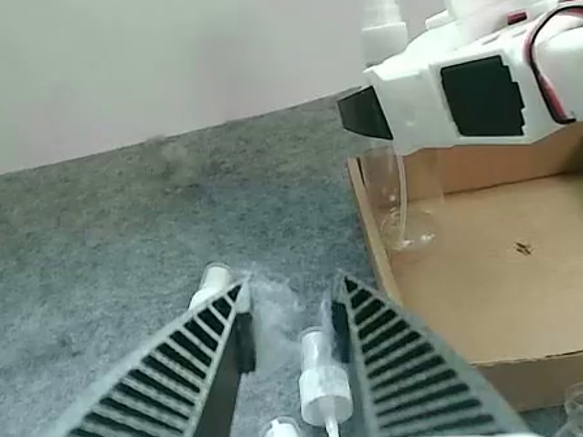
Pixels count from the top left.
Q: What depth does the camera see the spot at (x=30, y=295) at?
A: 0.349 m
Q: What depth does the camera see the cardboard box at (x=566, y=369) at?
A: 0.234 m
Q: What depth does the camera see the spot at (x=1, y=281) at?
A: 0.363 m
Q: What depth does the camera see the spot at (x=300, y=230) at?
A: 0.361 m
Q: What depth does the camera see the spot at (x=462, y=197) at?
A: 0.361 m
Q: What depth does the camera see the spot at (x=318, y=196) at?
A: 0.384 m
